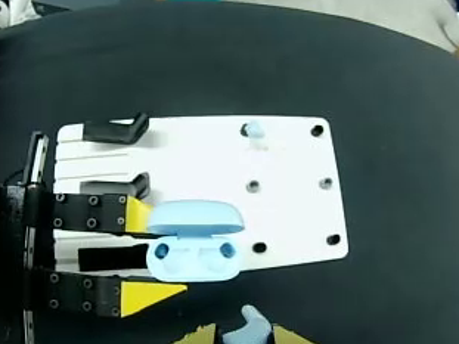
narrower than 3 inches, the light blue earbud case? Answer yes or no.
Yes
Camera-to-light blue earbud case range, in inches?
6.0
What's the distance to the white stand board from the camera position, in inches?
12.5
